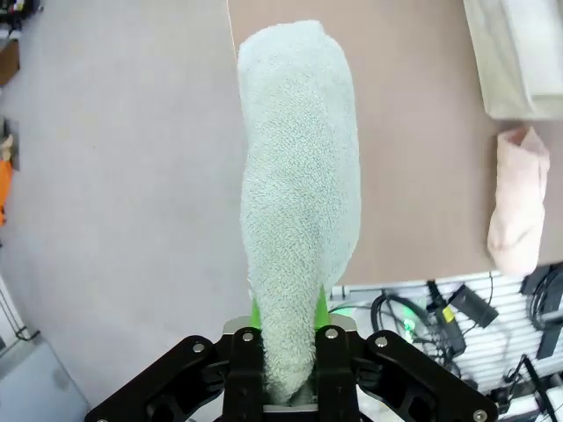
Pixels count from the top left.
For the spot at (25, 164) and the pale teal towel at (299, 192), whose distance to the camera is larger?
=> The spot at (25, 164) sits farther back.
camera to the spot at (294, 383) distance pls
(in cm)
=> 11.3 centimeters or so.
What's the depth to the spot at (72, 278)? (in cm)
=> Estimated at 195.0 centimeters.
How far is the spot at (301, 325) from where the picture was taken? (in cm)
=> I'd say 12.4 centimeters.
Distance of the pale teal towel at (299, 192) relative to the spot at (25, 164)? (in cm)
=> 251.3 centimeters
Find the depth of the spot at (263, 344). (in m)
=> It's 0.120 meters away.
